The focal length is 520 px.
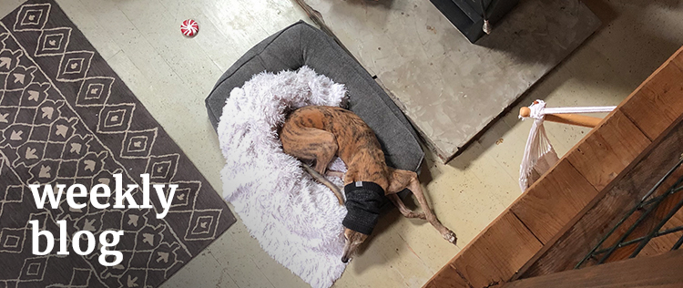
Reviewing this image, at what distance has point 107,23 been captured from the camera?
123 inches

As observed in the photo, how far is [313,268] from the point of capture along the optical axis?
108 inches

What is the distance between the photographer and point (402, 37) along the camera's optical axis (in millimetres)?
2885

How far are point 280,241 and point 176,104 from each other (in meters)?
1.02

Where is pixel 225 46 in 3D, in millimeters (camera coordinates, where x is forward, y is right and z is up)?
(3084, -689, 581)

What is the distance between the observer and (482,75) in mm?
2809

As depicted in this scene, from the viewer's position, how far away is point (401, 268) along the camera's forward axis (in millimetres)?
2785

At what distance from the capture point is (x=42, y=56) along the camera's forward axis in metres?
3.09

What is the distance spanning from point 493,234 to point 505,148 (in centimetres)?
192

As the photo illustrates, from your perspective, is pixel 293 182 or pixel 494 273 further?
pixel 293 182

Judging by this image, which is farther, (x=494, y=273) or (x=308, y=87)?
(x=308, y=87)

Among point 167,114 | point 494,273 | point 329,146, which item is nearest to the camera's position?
point 494,273

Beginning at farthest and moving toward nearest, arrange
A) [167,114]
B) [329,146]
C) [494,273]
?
[167,114], [329,146], [494,273]

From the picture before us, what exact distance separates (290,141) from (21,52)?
179cm

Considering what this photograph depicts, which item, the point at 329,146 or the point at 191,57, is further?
the point at 191,57

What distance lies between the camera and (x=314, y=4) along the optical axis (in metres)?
2.97

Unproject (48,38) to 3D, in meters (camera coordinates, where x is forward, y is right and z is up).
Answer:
(3.11, -1.75, 0.63)

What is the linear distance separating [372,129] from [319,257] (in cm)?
73

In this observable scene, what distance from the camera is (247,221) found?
2832mm

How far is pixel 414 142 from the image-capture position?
107 inches

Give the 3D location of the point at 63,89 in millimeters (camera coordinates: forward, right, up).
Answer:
(3051, -1633, 318)

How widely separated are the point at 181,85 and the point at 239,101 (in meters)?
0.52

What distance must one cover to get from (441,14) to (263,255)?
65.1 inches
